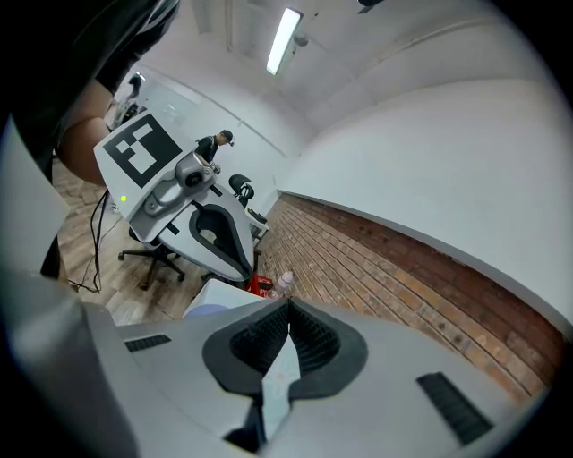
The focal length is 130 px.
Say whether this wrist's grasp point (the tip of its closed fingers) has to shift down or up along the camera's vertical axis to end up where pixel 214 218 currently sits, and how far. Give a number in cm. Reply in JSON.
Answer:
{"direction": "up", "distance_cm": 6.4}

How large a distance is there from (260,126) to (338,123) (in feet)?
6.226

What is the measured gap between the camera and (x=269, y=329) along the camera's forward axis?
0.077 metres

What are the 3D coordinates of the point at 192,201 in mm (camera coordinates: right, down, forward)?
(-103, -28, 127)

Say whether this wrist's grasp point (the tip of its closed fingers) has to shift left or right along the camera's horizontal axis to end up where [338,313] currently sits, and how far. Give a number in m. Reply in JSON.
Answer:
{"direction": "right", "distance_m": 0.039}

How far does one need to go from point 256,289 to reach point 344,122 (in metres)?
3.064

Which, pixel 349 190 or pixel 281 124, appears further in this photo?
pixel 281 124

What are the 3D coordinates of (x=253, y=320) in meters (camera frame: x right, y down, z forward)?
(-0.020, 0.053, 0.068)

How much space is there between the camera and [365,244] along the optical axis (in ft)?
2.599

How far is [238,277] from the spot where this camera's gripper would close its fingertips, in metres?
0.050

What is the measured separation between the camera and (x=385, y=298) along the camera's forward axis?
526 mm

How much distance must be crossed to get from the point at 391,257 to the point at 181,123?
14.573ft

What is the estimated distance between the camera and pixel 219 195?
154mm

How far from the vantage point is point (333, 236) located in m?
1.077

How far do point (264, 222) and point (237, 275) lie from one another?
2.518 metres

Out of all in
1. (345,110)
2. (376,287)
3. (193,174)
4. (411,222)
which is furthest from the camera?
(345,110)

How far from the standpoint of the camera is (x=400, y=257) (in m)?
0.572

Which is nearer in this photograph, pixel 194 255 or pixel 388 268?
pixel 194 255

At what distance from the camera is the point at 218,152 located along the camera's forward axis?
276.6 cm

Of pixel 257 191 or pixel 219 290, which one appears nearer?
pixel 219 290

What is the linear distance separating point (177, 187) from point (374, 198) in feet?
2.967

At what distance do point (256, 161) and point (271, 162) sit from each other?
0.385m

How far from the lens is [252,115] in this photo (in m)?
2.774

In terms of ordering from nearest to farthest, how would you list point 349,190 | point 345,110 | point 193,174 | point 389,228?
point 193,174, point 389,228, point 349,190, point 345,110

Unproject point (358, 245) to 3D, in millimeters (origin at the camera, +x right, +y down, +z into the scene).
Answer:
(466, 117, 836)

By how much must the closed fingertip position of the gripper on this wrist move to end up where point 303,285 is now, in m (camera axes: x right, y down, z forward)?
(0.124, 0.408, 0.919)

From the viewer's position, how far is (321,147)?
228.0 cm
